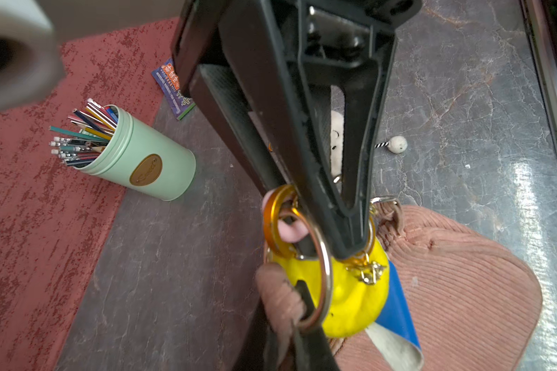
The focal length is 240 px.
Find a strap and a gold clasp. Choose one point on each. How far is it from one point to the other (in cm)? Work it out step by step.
Strap: pixel (273, 296), depth ≈ 7.5 cm
Gold clasp: pixel (267, 222), depth ≈ 8.8 cm
Difference in the image plane ≈ 1.9 cm
Depth difference = 8.8 - 7.5 = 1.3 cm
Total distance = √(difference in the image plane² + depth difference²) = √(1.9² + 1.3²) = 2.3 cm
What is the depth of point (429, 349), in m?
0.20
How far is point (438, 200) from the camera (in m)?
0.28
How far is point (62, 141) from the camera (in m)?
0.36
